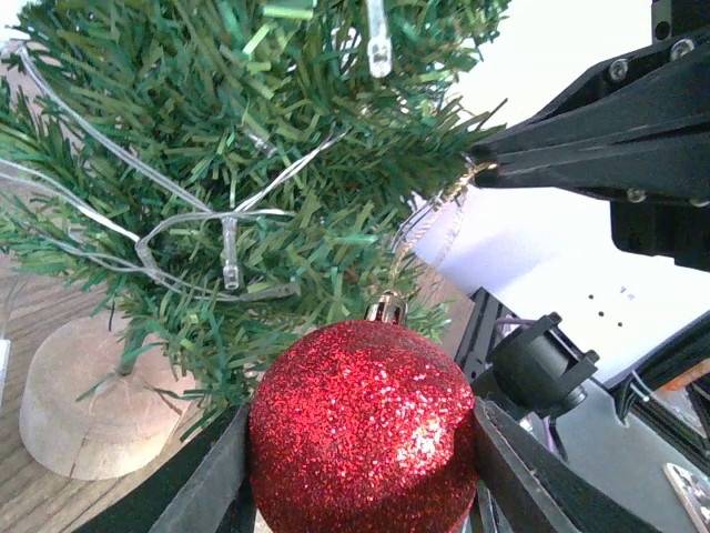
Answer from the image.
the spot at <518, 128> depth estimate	114 mm
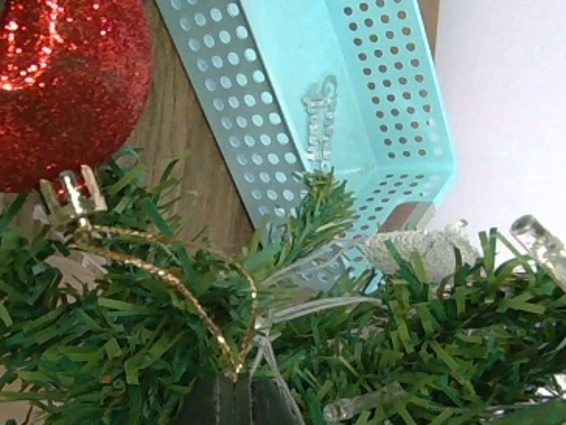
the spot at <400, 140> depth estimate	602 mm
